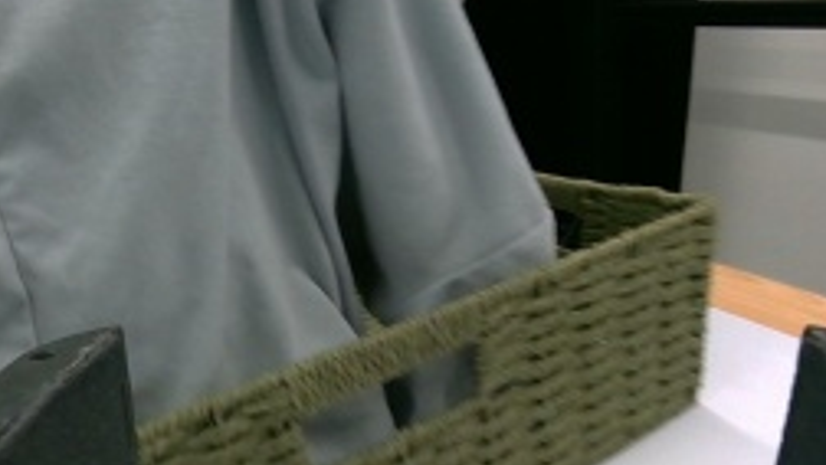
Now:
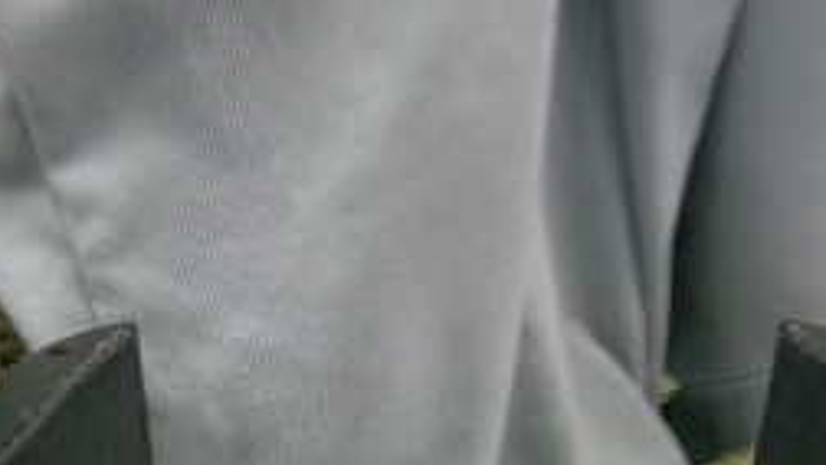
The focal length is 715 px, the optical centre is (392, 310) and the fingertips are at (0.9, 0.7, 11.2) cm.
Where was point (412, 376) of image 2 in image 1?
[166, 269]
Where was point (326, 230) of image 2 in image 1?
[116, 189]
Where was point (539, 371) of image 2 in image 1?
[258, 284]
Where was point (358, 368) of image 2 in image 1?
[137, 258]
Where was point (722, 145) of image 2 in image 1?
[350, 163]
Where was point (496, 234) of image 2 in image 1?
[203, 195]
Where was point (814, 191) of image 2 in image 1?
[395, 184]
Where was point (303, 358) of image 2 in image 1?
[108, 250]
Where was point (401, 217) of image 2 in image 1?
[152, 184]
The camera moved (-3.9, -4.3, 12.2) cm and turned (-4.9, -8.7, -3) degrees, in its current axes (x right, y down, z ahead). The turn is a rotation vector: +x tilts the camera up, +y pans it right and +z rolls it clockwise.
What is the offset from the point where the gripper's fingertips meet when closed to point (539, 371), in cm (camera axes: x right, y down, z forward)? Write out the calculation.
Match in image 1: (258, 284)
Lens distortion: small
With the camera's turn undone = (258, 284) rotated by (4.9, 8.7, 3) degrees = (371, 219)
Disparity in x = 371 - 539 = -168 px
Pixels from centre = 371 - 392 = -21 px
Depth = (focal length × move right - pixels from centre × move ahead) / disparity = (715 × (-3.9) - (-21) × 12.2) / (-168) = (-2788.5 - (-256.2)) / (-168) = -2532.3 / (-168) = 15.1 cm
Right of the camera = (x - centre x) × depth / focal length = (539 - 392) × 15.1 / 715 = 3.1 cm
Down from the camera = (y - centre y) × depth / focal length = (371 - 310) × 15.1 / 715 = 1.3 cm
Offset = (right, down, depth) - fingertips = (3.1, 1.3, 15.1) - (0.9, 0.7, 11.2) = (2.2, 0.6, 3.9) cm
Would the fingertips close on that exact spot? no
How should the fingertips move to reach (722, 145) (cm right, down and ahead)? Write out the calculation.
Match in image 1: (350, 163)
Lens distortion: small
With the camera's turn undone = (350, 163) rotated by (4.9, 8.7, 3) degrees = (469, 98)
Disparity in x = 469 - 722 = -253 px
Pixels from centre = 469 - 392 = 77 px
Depth = (focal length × move right - pixels from centre × move ahead) / disparity = (715 × (-3.9) - 77 × 12.2) / (-253) = (-2788.5 - 939.4) / (-253) = -3727.9 / (-253) = 14.7 cm
Right of the camera = (x - centre x) × depth / focal length = (722 - 392) × 14.7 / 715 = 6.8 cm
Down from the camera = (y - centre y) × depth / focal length = (145 - 310) × 14.7 / 715 = -3.4 cm
Offset = (right, down, depth) - fingertips = (6.8, -3.4, 14.7) - (0.9, 0.7, 11.2) = (5.9, -4.1, 3.5) cm
Would the fingertips close on that exact spot? no
